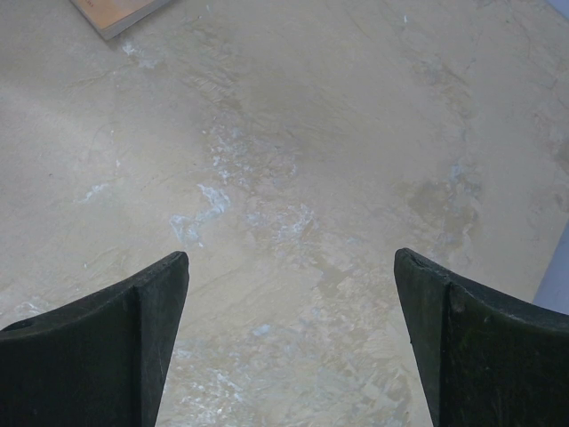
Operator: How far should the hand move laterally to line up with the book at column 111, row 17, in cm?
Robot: 15.1 centimetres to the left.
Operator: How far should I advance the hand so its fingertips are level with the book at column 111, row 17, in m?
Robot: 0.236 metres.
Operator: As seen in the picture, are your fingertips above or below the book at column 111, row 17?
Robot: Below.
